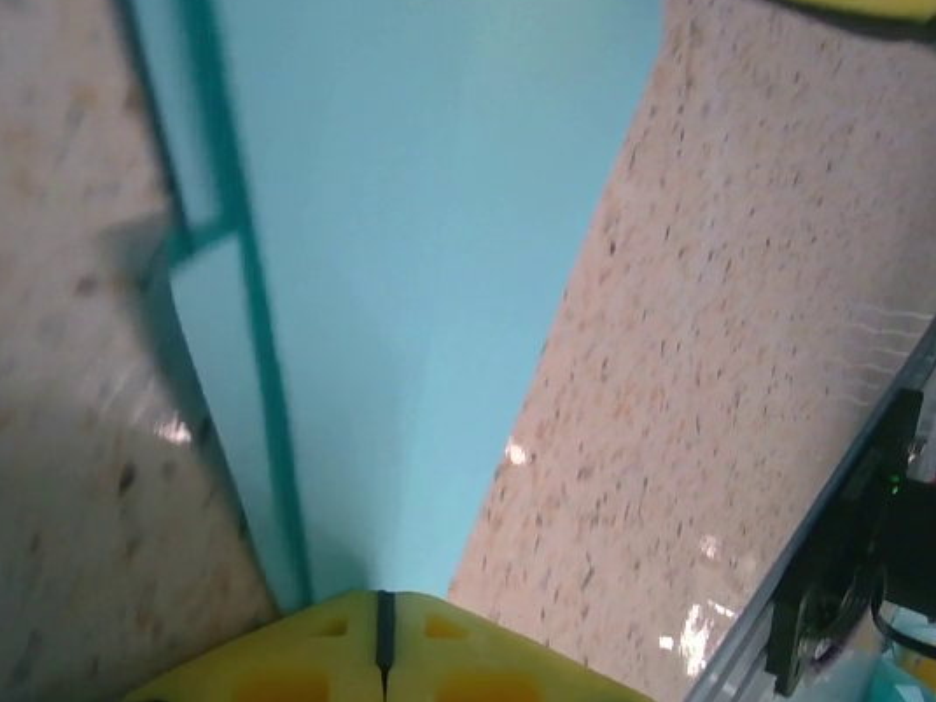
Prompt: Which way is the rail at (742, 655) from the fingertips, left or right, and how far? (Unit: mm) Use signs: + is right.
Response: 142

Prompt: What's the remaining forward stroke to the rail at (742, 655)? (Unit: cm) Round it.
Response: 13

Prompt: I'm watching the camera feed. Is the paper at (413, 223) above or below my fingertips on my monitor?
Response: Above

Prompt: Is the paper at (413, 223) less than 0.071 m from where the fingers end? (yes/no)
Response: Yes

